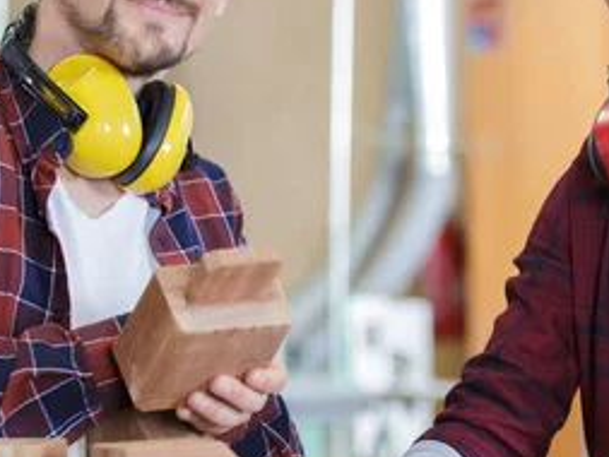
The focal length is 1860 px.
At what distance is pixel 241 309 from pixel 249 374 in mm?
90

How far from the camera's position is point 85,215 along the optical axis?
1.66 meters

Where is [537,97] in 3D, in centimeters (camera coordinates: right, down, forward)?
(82, -46, 651)

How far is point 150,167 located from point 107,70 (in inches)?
3.6

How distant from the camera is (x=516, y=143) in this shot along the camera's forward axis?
659 cm

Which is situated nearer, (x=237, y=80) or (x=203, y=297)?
(x=203, y=297)

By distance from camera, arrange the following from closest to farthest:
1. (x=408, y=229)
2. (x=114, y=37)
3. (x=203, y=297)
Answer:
(x=203, y=297) → (x=114, y=37) → (x=408, y=229)

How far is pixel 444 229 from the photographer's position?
6863mm

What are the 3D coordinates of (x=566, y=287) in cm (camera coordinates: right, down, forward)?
(23, 5, 166)

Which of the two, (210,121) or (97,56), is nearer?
(97,56)

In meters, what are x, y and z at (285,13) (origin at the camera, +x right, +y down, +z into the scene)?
(-0.07, -0.79, 6.88)

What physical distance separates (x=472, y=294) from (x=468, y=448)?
16.9 ft

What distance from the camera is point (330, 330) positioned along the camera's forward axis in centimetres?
533

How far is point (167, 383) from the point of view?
134cm

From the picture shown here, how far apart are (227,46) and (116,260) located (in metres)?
5.40

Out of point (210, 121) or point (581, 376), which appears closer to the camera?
point (581, 376)

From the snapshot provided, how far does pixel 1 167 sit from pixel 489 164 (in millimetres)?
5176

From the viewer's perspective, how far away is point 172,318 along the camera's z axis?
4.16ft

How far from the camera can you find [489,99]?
6757 millimetres

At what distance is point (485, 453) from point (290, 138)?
5290mm

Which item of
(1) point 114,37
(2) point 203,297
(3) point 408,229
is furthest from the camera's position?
(3) point 408,229

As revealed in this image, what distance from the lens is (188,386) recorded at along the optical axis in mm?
1353

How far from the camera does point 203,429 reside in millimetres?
1406
